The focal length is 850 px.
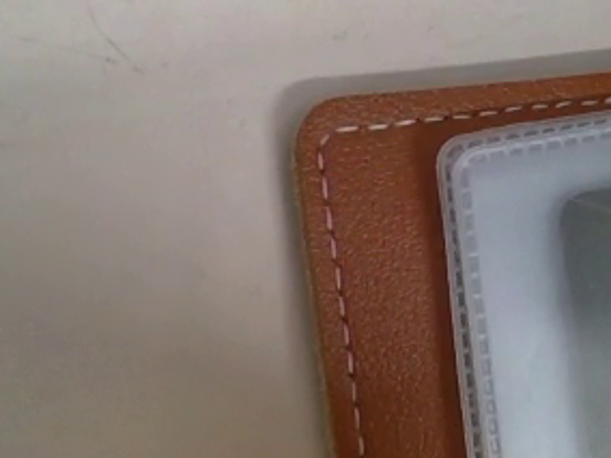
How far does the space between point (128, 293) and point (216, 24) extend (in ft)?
0.09

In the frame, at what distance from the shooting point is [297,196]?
0.272 feet

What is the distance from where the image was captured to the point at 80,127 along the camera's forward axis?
0.254ft

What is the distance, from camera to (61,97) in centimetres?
7.7

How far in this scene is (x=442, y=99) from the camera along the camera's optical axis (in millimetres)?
84

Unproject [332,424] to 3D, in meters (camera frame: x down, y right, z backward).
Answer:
(0.020, 0.003, -0.084)

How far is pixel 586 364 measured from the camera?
3.37 inches

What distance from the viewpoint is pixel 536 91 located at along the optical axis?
8.7cm

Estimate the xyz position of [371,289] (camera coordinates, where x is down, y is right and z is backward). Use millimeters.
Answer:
(6, 6, -82)

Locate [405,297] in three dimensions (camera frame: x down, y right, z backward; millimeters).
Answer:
(7, 10, -83)

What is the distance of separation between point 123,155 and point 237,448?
3.0cm

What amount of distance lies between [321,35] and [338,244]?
2.0cm

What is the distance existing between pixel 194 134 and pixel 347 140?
0.01 metres

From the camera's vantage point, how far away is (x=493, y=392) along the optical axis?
0.277ft

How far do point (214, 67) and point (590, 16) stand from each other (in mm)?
41

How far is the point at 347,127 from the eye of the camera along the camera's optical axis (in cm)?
8.3

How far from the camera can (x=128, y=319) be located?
80 millimetres

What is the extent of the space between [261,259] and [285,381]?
0.041 ft
